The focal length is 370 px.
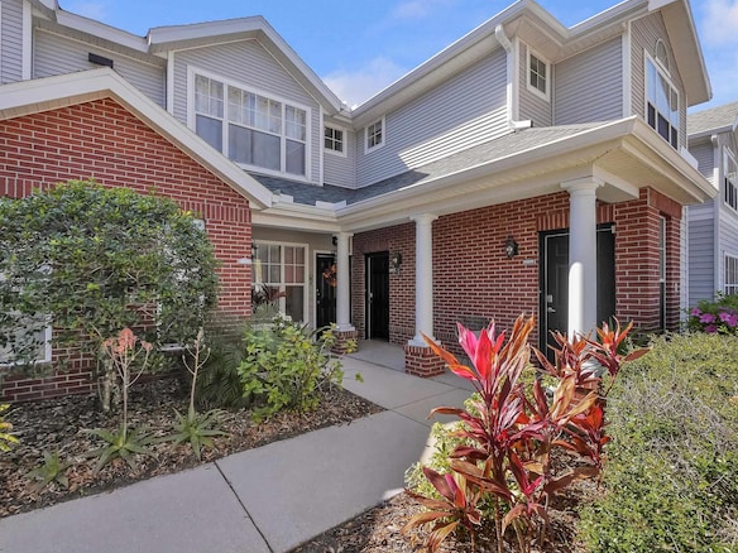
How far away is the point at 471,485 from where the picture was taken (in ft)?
6.83

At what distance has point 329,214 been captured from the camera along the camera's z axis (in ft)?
25.0

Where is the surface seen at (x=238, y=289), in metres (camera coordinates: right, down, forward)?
(-2.09, 0.21, 5.80)

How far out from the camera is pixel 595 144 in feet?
12.9

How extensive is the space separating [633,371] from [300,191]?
23.3 feet

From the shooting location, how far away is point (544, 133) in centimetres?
524

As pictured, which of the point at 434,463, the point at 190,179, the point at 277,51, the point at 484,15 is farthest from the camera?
the point at 277,51

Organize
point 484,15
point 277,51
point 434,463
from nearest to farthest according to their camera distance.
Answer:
point 434,463
point 484,15
point 277,51

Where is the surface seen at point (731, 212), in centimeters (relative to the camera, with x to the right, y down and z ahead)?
(1053, -186, 1085)

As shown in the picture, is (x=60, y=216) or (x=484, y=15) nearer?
(x=60, y=216)

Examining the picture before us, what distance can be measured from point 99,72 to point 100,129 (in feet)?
2.19

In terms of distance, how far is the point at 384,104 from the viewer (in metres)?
9.36

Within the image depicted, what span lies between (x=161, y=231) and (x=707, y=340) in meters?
5.53

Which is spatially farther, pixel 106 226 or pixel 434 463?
pixel 106 226

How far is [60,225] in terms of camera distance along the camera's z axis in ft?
11.3

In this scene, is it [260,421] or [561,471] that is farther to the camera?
[260,421]

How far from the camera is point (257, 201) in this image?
19.2 ft

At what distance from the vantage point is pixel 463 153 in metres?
7.05

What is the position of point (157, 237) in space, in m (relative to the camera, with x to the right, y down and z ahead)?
(-2.18, -0.40, 3.74)

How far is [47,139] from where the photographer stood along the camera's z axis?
4399 mm

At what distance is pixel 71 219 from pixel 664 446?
4757 mm

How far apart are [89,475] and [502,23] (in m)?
8.34

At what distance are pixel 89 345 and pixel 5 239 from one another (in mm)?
1209
